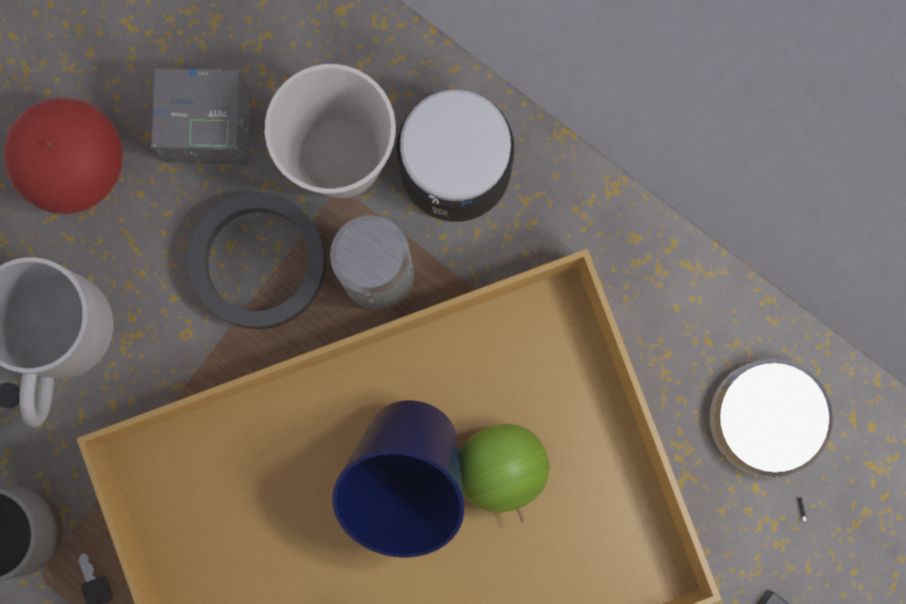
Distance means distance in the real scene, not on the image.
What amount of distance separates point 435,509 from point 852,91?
92.7 cm

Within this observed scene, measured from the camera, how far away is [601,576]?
1340mm

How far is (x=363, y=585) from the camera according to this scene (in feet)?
4.396

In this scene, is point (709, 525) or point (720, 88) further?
point (720, 88)

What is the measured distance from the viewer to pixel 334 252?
1.230 meters

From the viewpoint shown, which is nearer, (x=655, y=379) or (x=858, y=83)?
(x=655, y=379)

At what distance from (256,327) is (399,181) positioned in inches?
6.02

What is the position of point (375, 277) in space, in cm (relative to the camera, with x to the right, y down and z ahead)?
(-5.2, -1.6, 122.8)

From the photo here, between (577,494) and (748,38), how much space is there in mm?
834

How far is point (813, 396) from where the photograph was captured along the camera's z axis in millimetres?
1319

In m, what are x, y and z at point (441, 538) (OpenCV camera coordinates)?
(-0.008, 0.163, 1.271)

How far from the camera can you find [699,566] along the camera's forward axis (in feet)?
4.216

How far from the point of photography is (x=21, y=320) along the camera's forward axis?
4.452 ft

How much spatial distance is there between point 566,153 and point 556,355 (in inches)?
5.96

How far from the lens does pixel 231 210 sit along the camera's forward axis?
1.343 metres

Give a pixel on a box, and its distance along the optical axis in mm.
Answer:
(200, 116), 1306 mm

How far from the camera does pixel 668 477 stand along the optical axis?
4.181ft

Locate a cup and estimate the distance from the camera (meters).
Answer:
(402, 486), 1.324 meters

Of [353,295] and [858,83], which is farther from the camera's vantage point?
[858,83]
